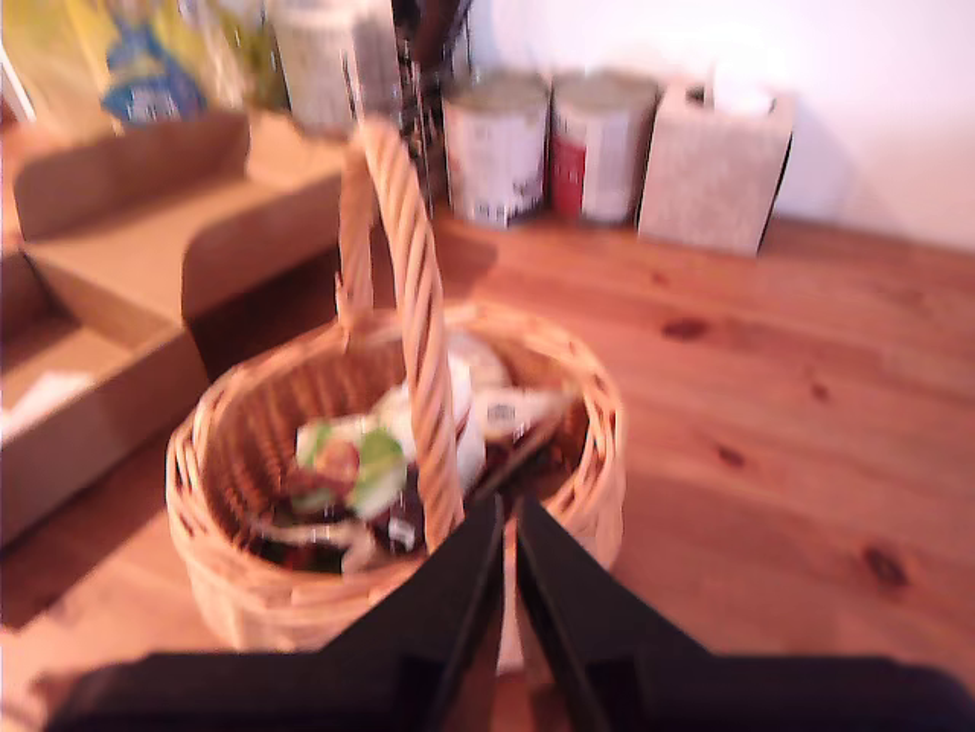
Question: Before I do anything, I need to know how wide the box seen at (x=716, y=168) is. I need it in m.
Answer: 0.111

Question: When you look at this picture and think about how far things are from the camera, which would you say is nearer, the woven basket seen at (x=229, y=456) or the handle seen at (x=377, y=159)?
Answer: handle

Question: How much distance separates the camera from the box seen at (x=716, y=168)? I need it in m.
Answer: 0.591

